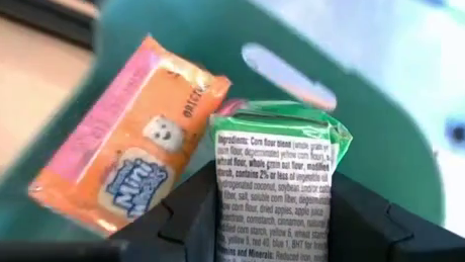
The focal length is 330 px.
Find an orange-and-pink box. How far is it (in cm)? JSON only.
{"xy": [133, 151], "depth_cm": 11.3}
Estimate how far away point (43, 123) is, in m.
0.223
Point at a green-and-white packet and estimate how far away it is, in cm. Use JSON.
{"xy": [276, 167], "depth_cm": 8.5}
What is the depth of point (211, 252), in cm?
8.5
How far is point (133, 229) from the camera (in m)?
0.063
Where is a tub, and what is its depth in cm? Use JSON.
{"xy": [390, 142], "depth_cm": 16.7}
